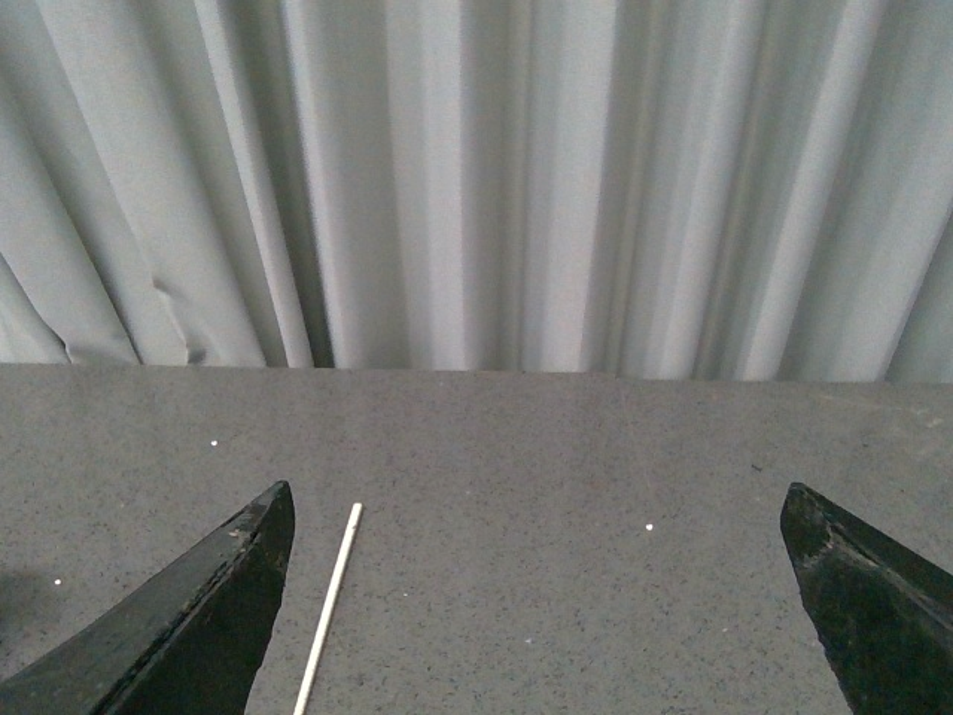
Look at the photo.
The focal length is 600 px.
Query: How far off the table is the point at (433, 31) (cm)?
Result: about 34.9 cm
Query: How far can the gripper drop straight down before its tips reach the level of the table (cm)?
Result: about 28.8 cm
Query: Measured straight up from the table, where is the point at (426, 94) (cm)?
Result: about 29.5 cm
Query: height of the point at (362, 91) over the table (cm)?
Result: about 29.8 cm
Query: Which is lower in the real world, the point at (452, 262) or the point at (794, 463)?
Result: the point at (794, 463)
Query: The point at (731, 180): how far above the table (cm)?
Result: about 22.0 cm
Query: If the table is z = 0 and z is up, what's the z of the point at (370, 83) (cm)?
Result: about 30.4 cm
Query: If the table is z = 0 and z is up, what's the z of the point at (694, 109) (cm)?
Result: about 28.3 cm
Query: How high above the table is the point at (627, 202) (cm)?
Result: about 18.7 cm
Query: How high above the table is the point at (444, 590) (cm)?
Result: about 0.0 cm
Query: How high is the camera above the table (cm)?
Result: about 35.8 cm
